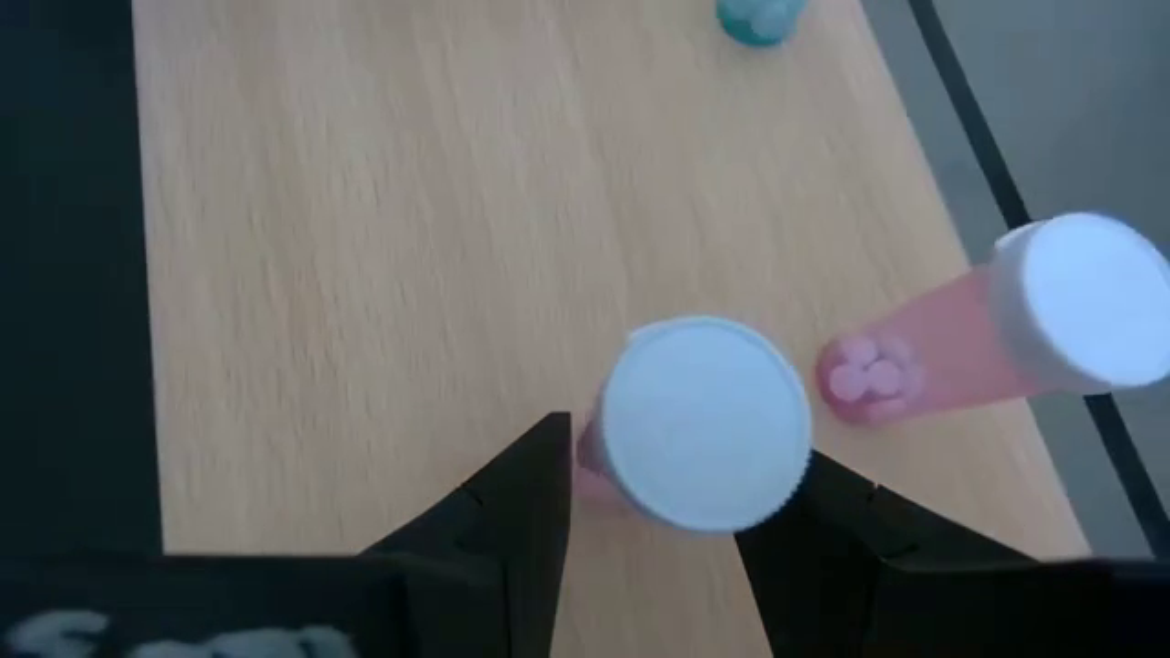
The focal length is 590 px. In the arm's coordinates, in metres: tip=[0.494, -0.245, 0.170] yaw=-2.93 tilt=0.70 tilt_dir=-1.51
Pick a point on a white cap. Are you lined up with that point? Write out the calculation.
White cap: pixel (1079, 271)
Going straight down, the gripper lands at: (645, 432)
Error right in the image ≈ 0.056 m
Error up in the image ≈ 0.018 m
Image right, in the arm's axes = (cos(yaw), sin(yaw)) = (cos(-2.93), sin(-2.93)) = (-0.978, -0.210)
Image up, in the arm's axes = (-sin(yaw), cos(yaw)) = (0.210, -0.978)
Move = error right × image right + error up × image up = 0.056 × (-0.978, -0.210) + 0.018 × (0.210, -0.978) = (-0.051, -0.029) m
New position = tip + move = (0.494, -0.245) + (-0.051, -0.029) = (0.443, -0.274) m
Distance to move = √((-0.051)² + (-0.029)²) = 0.059 m
Lined up (within 0.02 m)? 0.059 ≥ 0.02, so no
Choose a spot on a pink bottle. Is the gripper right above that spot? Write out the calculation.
Pink bottle: pixel (1050, 320)
Going straight down, the gripper lands at: (645, 432)
Error right in the image ≈ 0.050 m
Error up in the image ≈ 0.010 m
Image right, in the arm's axes = (cos(yaw), sin(yaw)) = (cos(-2.93), sin(-2.93)) = (-0.978, -0.210)
Image up, in the arm's axes = (-sin(yaw), cos(yaw)) = (0.210, -0.978)
Move = error right × image right + error up × image up = 0.050 × (-0.978, -0.210) + 0.010 × (0.210, -0.978) = (-0.047, -0.020) m
New position = tip + move = (0.494, -0.245) + (-0.047, -0.020) = (0.447, -0.265) m
Distance to move = √((-0.047)² + (-0.020)²) = 0.051 m
Lined up (within 0.02 m)? 0.051 ≥ 0.02, so no
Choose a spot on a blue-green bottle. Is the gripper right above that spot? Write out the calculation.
Blue-green bottle: pixel (774, 26)
Going straight down, the gripper lands at: (645, 432)
Error right in the image ≈ 0.040 m
Error up in the image ≈ 0.112 m
Image right, in the arm's axes = (cos(yaw), sin(yaw)) = (cos(-2.93), sin(-2.93)) = (-0.978, -0.210)
Image up, in the arm's axes = (-sin(yaw), cos(yaw)) = (0.210, -0.978)
Move = error right × image right + error up × image up = 0.040 × (-0.978, -0.210) + 0.112 × (0.210, -0.978) = (-0.016, -0.118) m
New position = tip + move = (0.494, -0.245) + (-0.016, -0.118) = (0.478, -0.363) m
Distance to move = √((-0.016)² + (-0.118)²) = 0.119 m
Lined up (within 0.02 m)? 0.119 ≥ 0.02, so no
